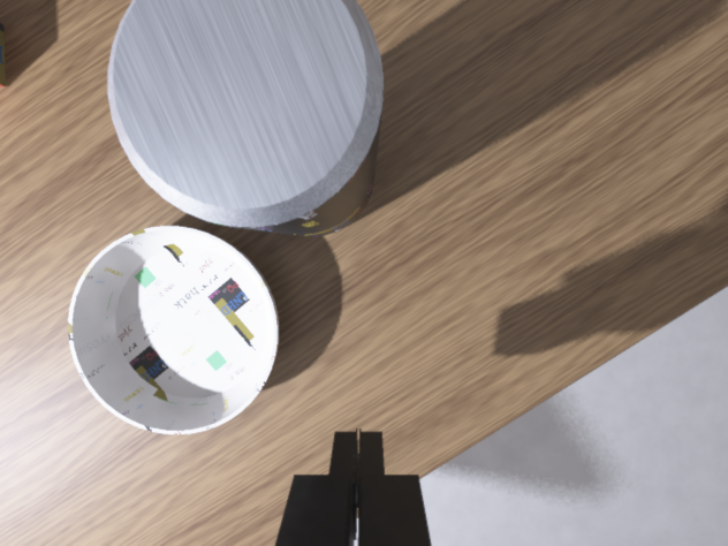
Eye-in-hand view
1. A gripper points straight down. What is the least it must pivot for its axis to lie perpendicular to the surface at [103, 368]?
67°
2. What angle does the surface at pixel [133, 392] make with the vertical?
31°
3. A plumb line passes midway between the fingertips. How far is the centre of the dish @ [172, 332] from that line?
104 mm
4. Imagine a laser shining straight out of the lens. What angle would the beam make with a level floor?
86°
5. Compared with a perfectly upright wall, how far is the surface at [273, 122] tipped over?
90°
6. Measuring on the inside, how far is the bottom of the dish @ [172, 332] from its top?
20 mm
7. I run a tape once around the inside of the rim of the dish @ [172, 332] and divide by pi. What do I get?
102 mm
